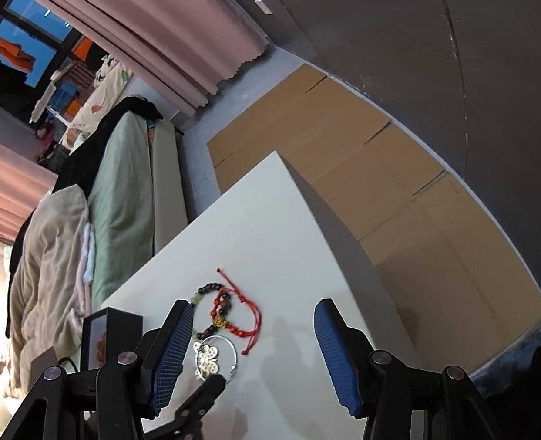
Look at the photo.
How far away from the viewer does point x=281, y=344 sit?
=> Point x=281, y=344 sits 8.2 inches from the camera.
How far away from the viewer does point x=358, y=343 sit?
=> Point x=358, y=343 sits 3.3 inches from the camera.
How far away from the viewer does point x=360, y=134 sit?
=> Point x=360, y=134 sits 32.1 inches from the camera.
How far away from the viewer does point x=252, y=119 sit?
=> Point x=252, y=119 sits 48.4 inches from the camera.
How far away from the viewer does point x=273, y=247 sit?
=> Point x=273, y=247 sits 10.1 inches from the camera.
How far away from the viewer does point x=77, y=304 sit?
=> Point x=77, y=304 sits 18.7 inches from the camera.
